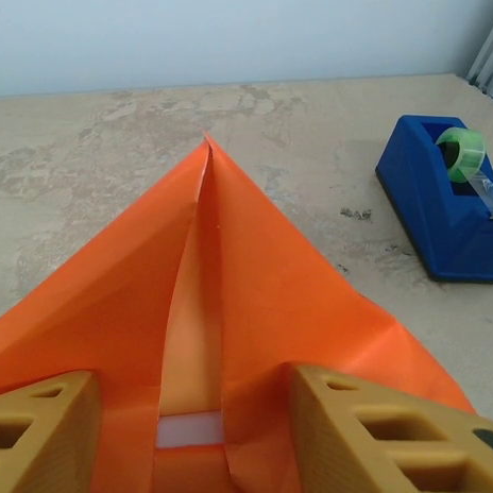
Query: Splitting the image down the middle and listing items per half, on which half's list, left or right, does the blue tape dispenser appear?
Result: Right
Query: Are both of these false from the camera's view: 'the blue tape dispenser is left of the gripper' and 'the gripper is right of the blue tape dispenser'?
Result: Yes
